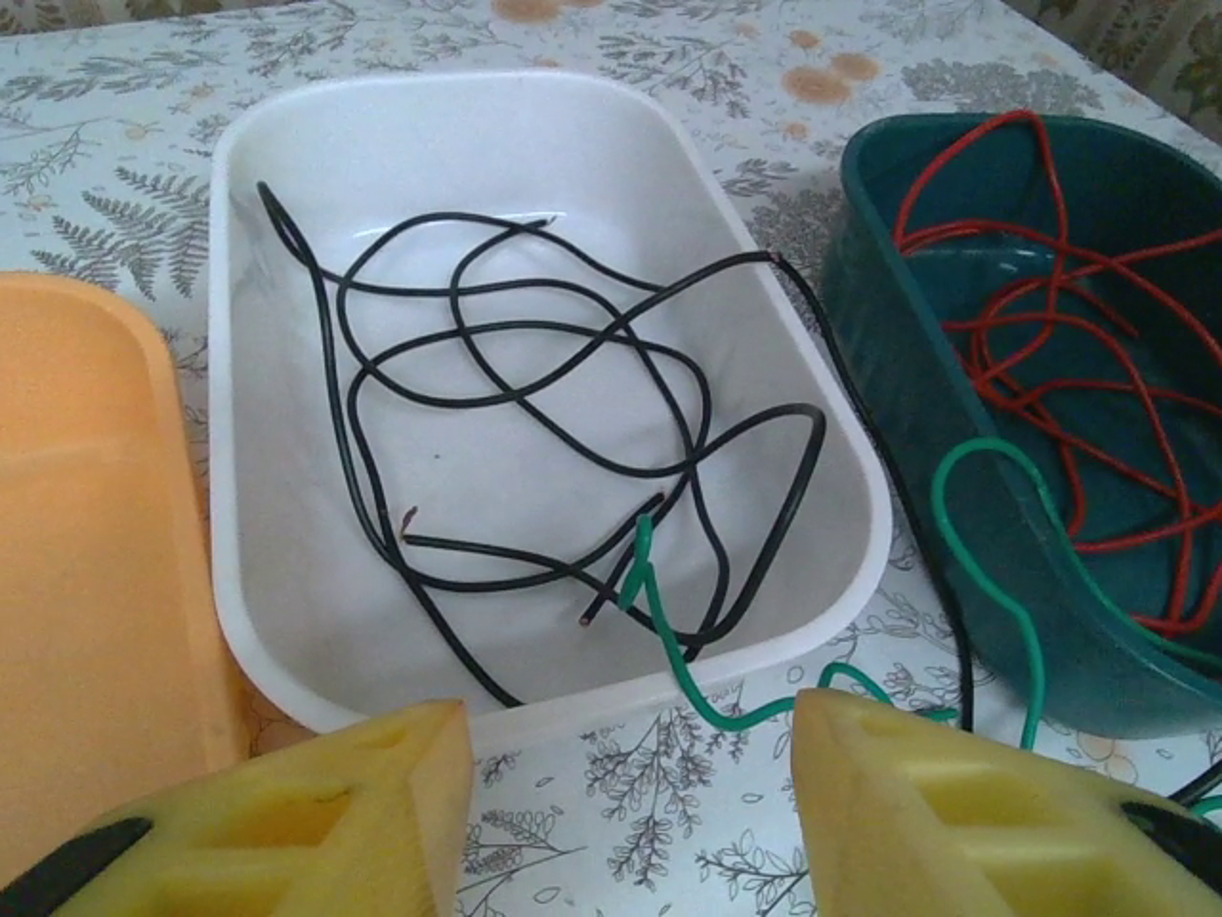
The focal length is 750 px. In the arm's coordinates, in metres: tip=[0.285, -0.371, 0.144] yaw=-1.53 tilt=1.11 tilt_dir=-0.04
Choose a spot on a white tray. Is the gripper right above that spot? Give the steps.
White tray: pixel (631, 172)
Where the gripper would land: (564, 878)
Offset right in the picture ≈ 0.015 m
Offset up in the picture ≈ 0.245 m
Picture right, in the arm's axes = (cos(yaw), sin(yaw)) = (cos(-1.53), sin(-1.53)) = (0.041, -0.999)
Picture up, in the arm's axes = (-sin(yaw), cos(yaw)) = (0.999, 0.041)
Move = offset right × picture right + offset up × picture up = 0.015 × (0.041, -0.999) + 0.245 × (0.999, 0.041) = (0.245, -0.005) m
New position = tip + move = (0.285, -0.371) + (0.245, -0.005) = (0.530, -0.376) m
Length of the move = √(0.245² + (-0.005)²) = 0.245 m
Lined up (within 0.02 m)? 0.245 ≥ 0.02, so no
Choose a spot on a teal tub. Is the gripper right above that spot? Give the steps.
Teal tub: pixel (913, 440)
Where the gripper would land: (564, 878)
Offset right in the picture ≈ 0.110 m
Offset up in the picture ≈ 0.125 m
Picture right, in the arm's axes = (cos(yaw), sin(yaw)) = (cos(-1.53), sin(-1.53)) = (0.041, -0.999)
Picture up, in the arm's axes = (-sin(yaw), cos(yaw)) = (0.999, 0.041)
Move = offset right × picture right + offset up × picture up = 0.110 × (0.041, -0.999) + 0.125 × (0.999, 0.041) = (0.129, -0.105) m
New position = tip + move = (0.285, -0.371) + (0.129, -0.105) = (0.414, -0.476) m
Length of the move = √(0.129² + (-0.105)²) = 0.166 m
Lined up (within 0.02 m)? 0.166 ≥ 0.02, so no
